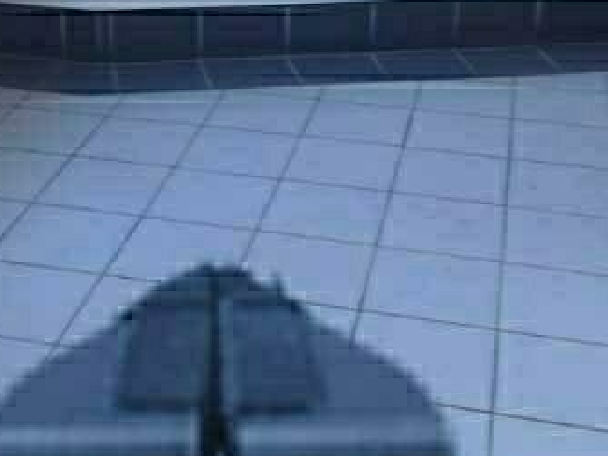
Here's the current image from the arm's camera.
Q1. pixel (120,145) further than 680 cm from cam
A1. No

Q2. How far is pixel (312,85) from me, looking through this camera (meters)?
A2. Approx. 3.193 m

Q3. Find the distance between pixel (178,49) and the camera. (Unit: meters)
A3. Approx. 3.269 m

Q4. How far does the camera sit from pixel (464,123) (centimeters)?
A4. Approx. 300.8 cm

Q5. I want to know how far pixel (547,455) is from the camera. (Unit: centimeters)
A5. Approx. 192.1 cm

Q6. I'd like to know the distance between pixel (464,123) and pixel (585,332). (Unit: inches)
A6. Approx. 35.9 in

